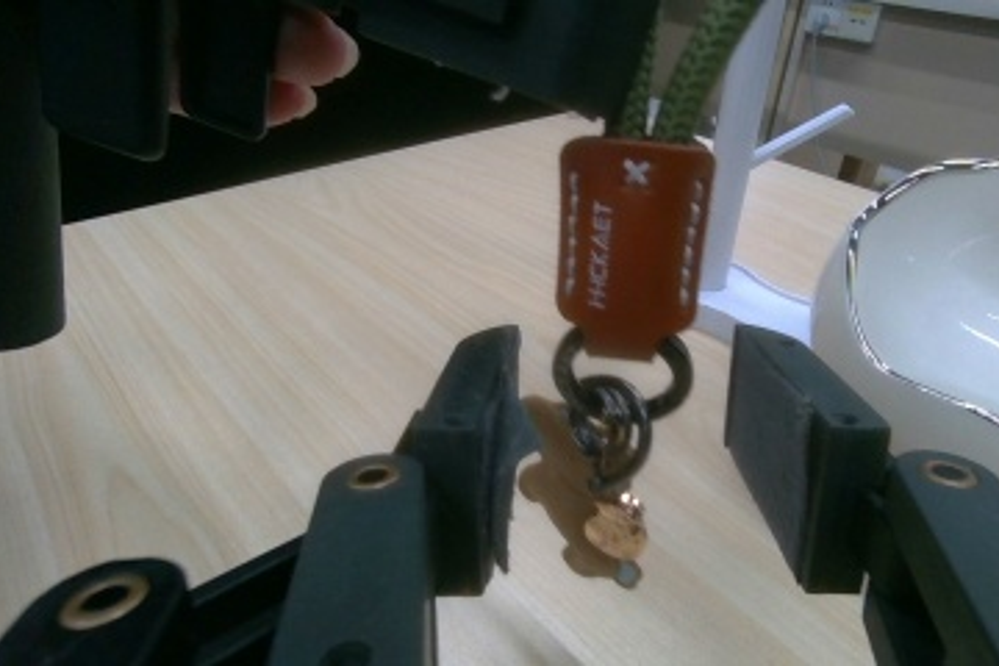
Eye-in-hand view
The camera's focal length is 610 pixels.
> Estimate the actual length of the orange tag at (634,187).
approximately 3.5 cm
> depth of the orange tag at (634,187)
approximately 9.0 cm
> Does the orange tag at (634,187) surpass 4 cm in width?
no
> Along the viewing direction, how far away is the white bowl at (986,306)?
approximately 24.0 cm
